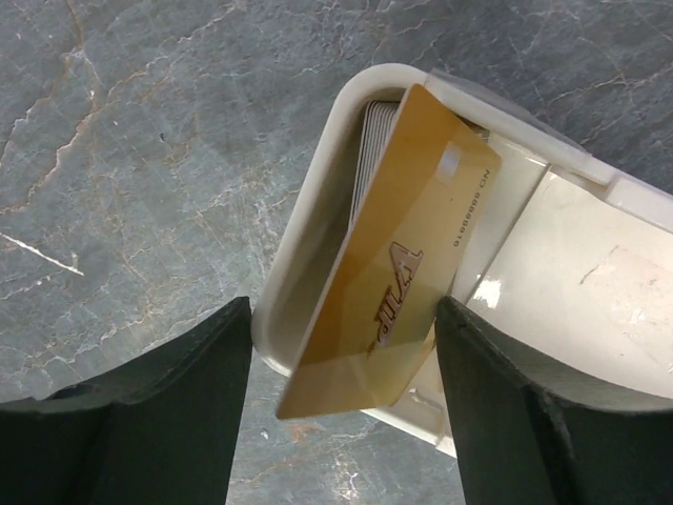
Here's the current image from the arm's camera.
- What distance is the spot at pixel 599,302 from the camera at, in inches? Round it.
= 7
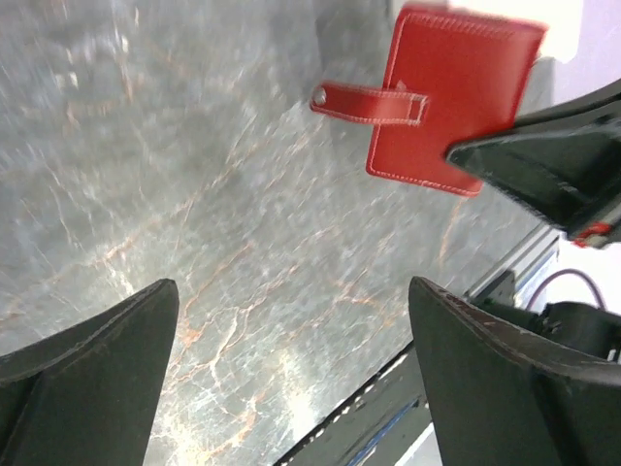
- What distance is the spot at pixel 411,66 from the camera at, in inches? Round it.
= 9
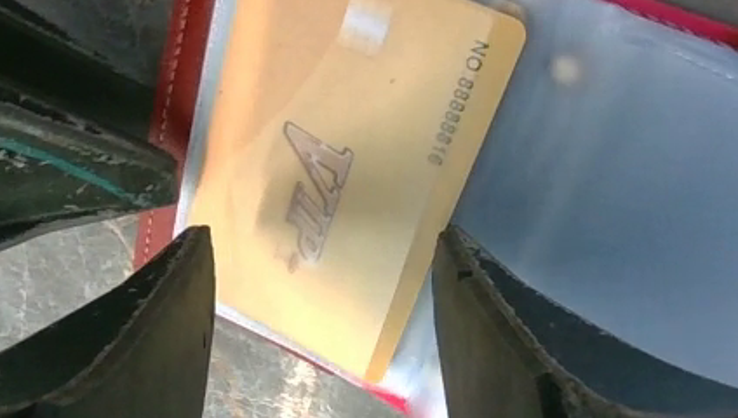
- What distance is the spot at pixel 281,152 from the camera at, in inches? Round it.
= 6
